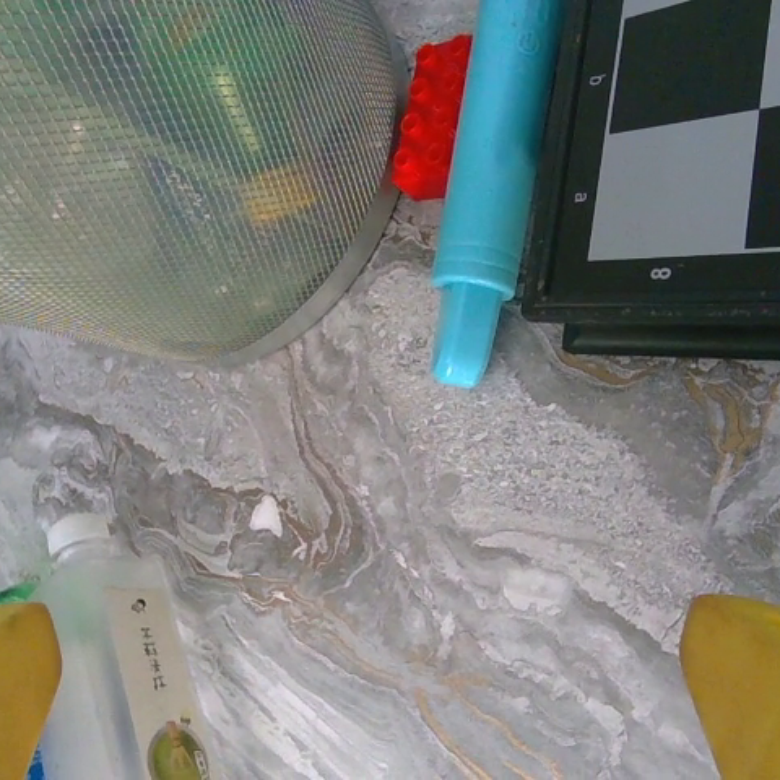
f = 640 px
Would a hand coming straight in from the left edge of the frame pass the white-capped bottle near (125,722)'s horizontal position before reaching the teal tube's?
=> yes
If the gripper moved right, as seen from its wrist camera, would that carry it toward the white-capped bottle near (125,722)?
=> no
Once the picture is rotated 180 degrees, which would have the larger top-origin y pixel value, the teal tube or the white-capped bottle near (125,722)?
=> the teal tube
